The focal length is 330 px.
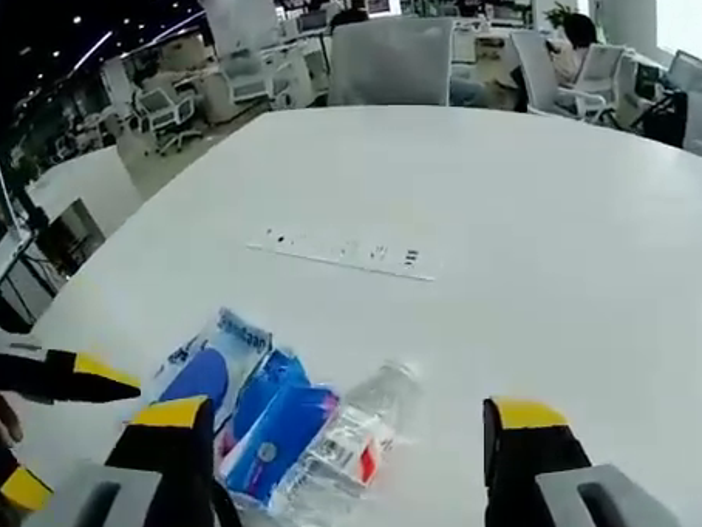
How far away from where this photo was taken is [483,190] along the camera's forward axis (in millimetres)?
501

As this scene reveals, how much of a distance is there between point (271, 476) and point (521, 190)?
1.740 feet

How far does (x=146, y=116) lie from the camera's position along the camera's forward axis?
3111 millimetres

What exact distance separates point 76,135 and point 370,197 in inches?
216.97

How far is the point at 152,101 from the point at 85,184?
2.12 metres

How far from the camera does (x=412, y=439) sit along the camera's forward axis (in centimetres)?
26.1

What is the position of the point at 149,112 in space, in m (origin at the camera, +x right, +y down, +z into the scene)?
(-2.413, -1.816, 3.089)

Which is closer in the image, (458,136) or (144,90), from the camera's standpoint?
(458,136)

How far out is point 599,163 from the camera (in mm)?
515

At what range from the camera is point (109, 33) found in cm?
321.2

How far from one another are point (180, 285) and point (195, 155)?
3097 mm

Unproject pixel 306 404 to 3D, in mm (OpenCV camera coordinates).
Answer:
(-39, 128, 277)

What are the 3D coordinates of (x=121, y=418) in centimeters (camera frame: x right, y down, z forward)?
(-29.0, 20.0, 30.8)

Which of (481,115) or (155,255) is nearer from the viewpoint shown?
(155,255)

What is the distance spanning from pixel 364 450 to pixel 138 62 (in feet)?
19.69

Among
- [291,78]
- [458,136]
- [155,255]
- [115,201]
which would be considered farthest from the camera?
[291,78]

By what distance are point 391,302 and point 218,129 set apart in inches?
154.50

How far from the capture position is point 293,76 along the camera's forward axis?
111.05 inches

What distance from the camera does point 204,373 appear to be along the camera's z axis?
1.091 ft

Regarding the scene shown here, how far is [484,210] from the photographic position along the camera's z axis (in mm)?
464

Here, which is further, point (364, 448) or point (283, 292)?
point (283, 292)

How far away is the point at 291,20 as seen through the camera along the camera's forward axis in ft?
9.73

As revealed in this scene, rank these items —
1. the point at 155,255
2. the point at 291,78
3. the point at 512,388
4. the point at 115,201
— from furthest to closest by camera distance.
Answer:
1. the point at 291,78
2. the point at 115,201
3. the point at 155,255
4. the point at 512,388
